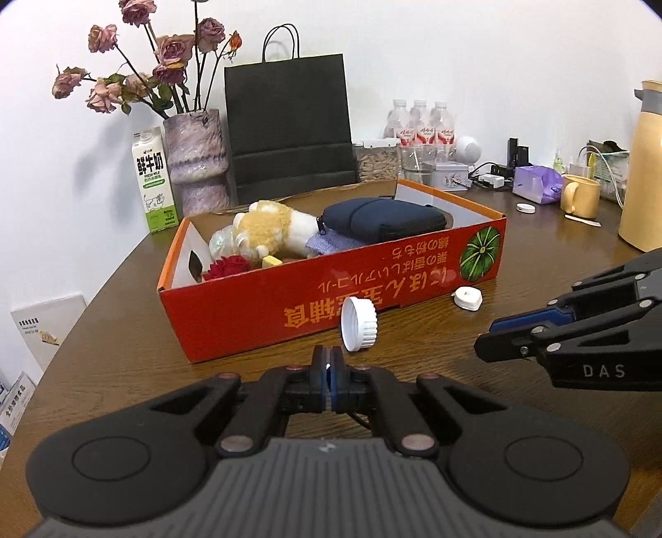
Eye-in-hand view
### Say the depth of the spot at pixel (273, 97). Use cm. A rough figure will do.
The camera is 56cm from the spot at pixel (273, 97).

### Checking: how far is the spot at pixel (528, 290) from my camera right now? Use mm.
It's roughly 286mm from the lens.

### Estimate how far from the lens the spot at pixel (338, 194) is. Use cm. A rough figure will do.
Roughly 45cm from the viewpoint.

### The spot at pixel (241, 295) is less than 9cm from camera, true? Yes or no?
no

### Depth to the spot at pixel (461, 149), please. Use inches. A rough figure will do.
Close to 29in.

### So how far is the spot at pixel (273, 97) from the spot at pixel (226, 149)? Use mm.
Best guess: 156mm.

